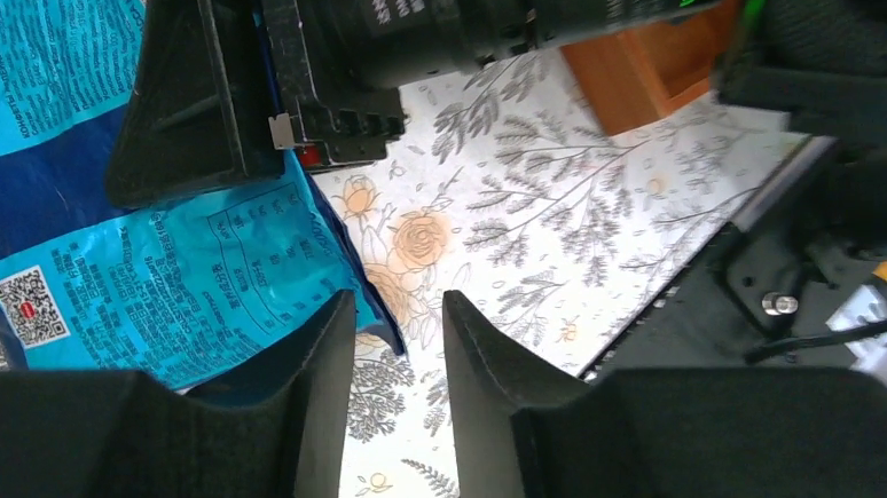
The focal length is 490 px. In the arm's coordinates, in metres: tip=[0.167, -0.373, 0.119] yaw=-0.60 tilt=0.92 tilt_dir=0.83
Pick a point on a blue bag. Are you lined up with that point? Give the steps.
Blue bag: at (161, 290)
Where the gripper would land if lowered vertically: (366, 276)
Offset right in the image ≈ -0.082 m
Offset up in the image ≈ -0.002 m
Image right, in the arm's axes = (cos(yaw), sin(yaw)) = (cos(-0.60), sin(-0.60)) = (0.825, -0.565)
Image up, in the arm's axes = (-sin(yaw), cos(yaw)) = (0.565, 0.825)
Move = offset right · image right + offset up · image up = -0.082 · (0.825, -0.565) + (-0.002) · (0.565, 0.825) = (-0.069, 0.045) m
New position = tip + move = (0.167, -0.373) + (-0.069, 0.045) = (0.098, -0.328) m
Distance to move = √((-0.069)² + 0.045²) = 0.082 m
Lined up (within 0.02 m)? 0.082 ≥ 0.02, so no
